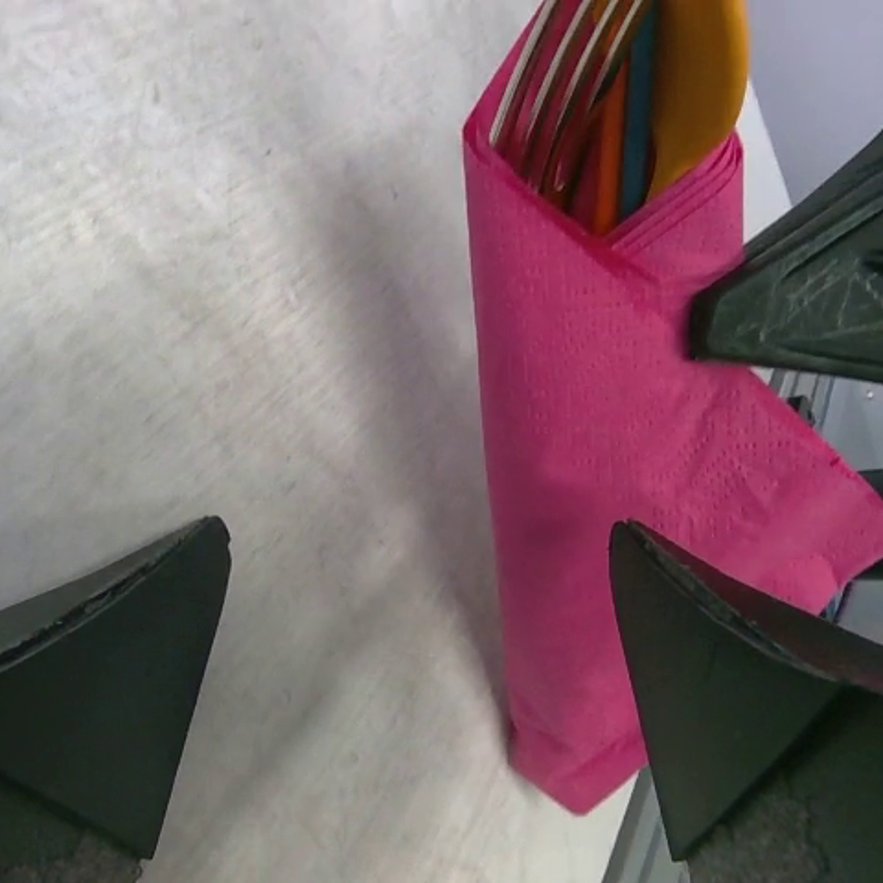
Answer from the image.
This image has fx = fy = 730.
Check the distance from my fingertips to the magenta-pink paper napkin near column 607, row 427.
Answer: Approximately 4.5 centimetres.
